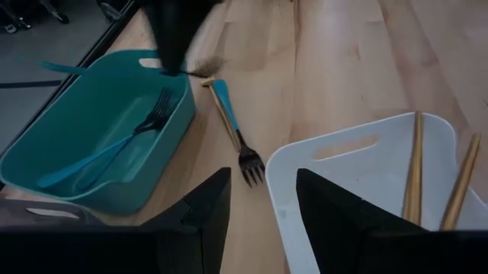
How far forward until the jaws are level with the teal bin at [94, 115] in cm? Leave out the unit. -> 23.0
How far up or down in the gripper frame must the TCP shift to be aligned with the gold handle at [454, 204] in cm? Leave out the unit. Count up as positive. -> -4.4
How big is the gap between the gripper tips and the white tray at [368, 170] in cm? Leave out the unit. -> 16.5
how much left or right till im lined up with the teal bin
Give it in cm. Leave out the unit. Positive means right. -> -21.9
Project the fingertip-to-gold handle at [454, 204] vector onto the approach axis: how long is it in cm? Leave out the unit. -> 4.6
Relative to the TCP, is the gold handle at [454, 204] off to the right? Yes or no? -> Yes
